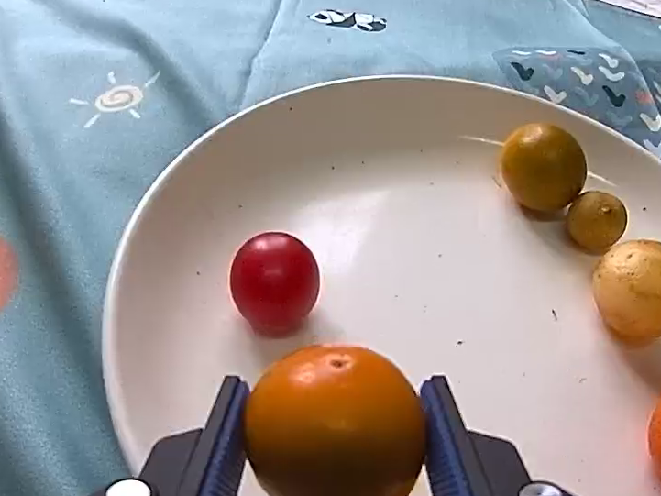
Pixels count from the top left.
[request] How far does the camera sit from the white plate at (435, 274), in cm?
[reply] That's 21.2 centimeters.
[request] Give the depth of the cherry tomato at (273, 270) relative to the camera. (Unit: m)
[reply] It's about 0.173 meters away.
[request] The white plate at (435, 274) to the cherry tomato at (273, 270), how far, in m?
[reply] That's roughly 0.070 meters.
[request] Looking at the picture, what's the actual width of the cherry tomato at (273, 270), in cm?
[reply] I'd put it at 2.8 centimeters.
